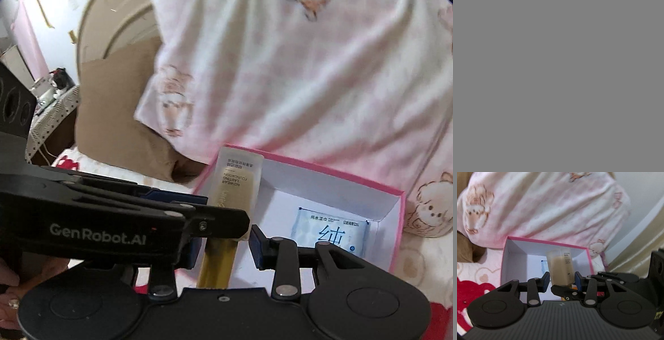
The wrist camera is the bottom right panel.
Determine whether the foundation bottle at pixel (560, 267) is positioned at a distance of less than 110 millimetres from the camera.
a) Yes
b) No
b)
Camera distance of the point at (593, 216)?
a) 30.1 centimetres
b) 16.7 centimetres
a)
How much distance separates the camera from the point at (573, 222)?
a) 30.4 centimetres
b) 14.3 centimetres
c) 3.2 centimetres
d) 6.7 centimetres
a)
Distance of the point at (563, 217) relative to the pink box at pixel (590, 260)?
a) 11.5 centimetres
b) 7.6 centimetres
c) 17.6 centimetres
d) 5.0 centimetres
c)
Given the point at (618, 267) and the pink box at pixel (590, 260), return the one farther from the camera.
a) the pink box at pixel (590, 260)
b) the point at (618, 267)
b)
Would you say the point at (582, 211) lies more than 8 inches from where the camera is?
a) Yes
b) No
a)
